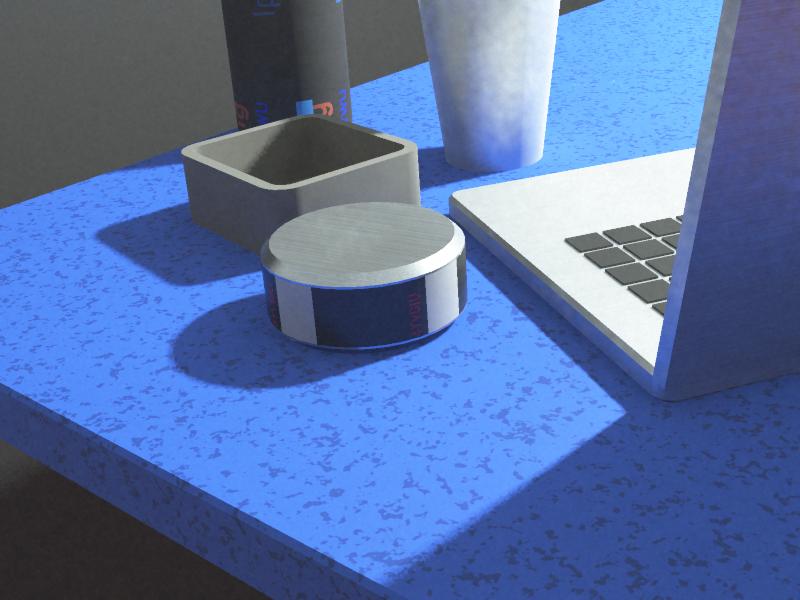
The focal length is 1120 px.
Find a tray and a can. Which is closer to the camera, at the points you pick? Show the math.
Tray: at (290, 161), depth ≈ 62.2 cm
Can: at (365, 277), depth ≈ 42.6 cm
Depths: 42.6 < 62.2
Answer: can
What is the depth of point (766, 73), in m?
0.318
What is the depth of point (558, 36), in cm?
92.3
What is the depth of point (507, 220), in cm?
52.8
